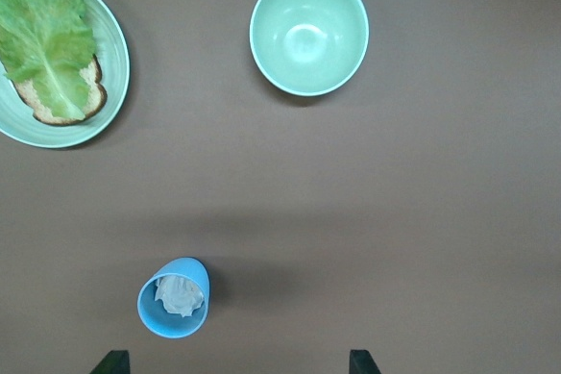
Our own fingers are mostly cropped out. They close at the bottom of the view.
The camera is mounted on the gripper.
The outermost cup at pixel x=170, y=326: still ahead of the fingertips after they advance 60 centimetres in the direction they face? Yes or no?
no
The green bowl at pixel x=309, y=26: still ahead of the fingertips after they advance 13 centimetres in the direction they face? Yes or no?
yes
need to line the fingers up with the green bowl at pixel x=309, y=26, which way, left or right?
right
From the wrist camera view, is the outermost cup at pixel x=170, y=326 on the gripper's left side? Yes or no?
yes
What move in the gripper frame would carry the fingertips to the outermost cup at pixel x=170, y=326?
10.4 centimetres to the left, then 9.4 centimetres down, then 27.9 centimetres forward
